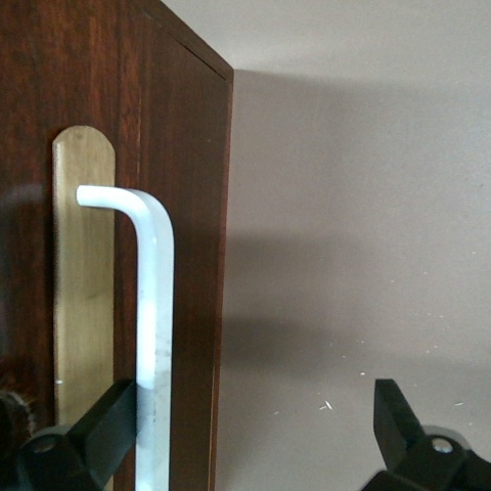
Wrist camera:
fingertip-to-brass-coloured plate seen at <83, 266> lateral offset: 66 mm left
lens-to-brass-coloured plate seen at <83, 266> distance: 151 mm
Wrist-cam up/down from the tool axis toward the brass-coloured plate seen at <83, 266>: up
